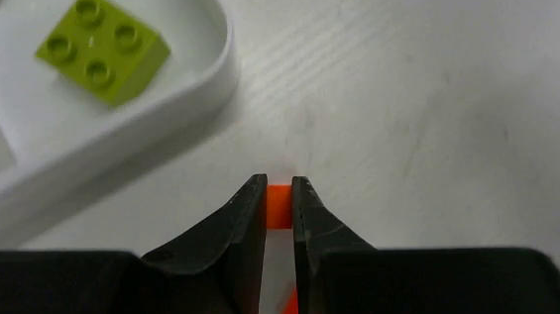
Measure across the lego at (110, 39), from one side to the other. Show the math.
True size ≈ 3.0 cm
Edges: (81, 85), (128, 13)
Apparent size = √((128 - 81)² + (85 - 13)²) = 86 px
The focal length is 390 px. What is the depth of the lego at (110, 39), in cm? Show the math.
Distance = focal length × true size / apparent size = 390 × 3.0 / 86 = 13.6 cm
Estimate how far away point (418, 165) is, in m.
0.16
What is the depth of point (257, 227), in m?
0.11
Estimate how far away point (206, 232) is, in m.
0.09
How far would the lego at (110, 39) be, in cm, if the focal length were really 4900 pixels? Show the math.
Distance = focal length × true size / apparent size = 4900 × 3.0 / 86 = 170.9 cm
